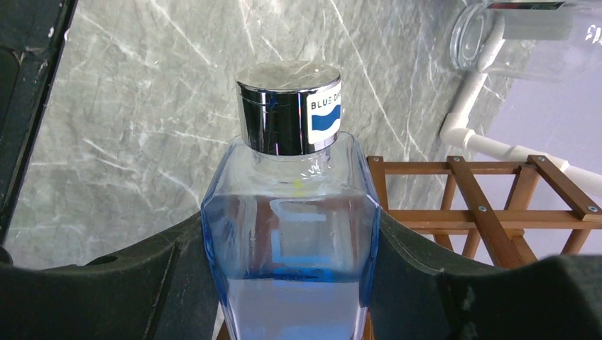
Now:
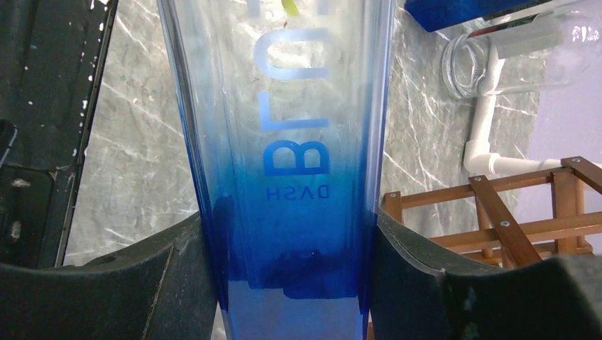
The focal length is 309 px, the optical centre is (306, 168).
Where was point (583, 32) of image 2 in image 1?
[597, 33]
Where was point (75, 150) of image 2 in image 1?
[52, 29]
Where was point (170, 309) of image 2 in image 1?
on the gripper
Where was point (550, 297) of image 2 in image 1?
on the gripper
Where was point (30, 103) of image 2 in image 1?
out of view
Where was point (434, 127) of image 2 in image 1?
[428, 92]
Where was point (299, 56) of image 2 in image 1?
out of view
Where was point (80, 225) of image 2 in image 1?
[52, 130]
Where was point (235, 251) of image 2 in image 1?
moved
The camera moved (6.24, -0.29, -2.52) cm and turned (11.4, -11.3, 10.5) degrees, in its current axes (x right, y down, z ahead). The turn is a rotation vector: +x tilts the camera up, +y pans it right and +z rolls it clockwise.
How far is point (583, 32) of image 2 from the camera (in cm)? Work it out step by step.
Match in image 1: (597, 33)
Lens distortion: small
With the camera's turn undone = (597, 33) rotated by (-11.4, 11.3, -10.5) degrees = (671, 18)
Disparity in x = 671 - 583 = 88 px
Pixels from centre = 671 - 306 = 365 px
Depth = (focal length * move right - pixels from centre * move ahead) / disparity = (309 * 6.24 - 365 * (-2.52)) / 88 = (1928.16 - (-919.8)) / 88 = 2847.96 / 88 = 32.4 cm
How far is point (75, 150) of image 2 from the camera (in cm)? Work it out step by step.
Match in image 1: (52, 29)
Lens distortion: small
With the camera's turn undone = (52, 29) rotated by (-11.4, 11.3, -10.5) degrees = (138, 144)
Disparity in x = 138 - 75 = 63 px
Pixels from centre = 138 - 306 = -168 px
Depth = (focal length * move right - pixels from centre * move ahead) / disparity = (309 * 6.24 - (-168) * (-2.52)) / 63 = (1928.16 - 423.36) / 63 = 1504.8 / 63 = 23.9 cm
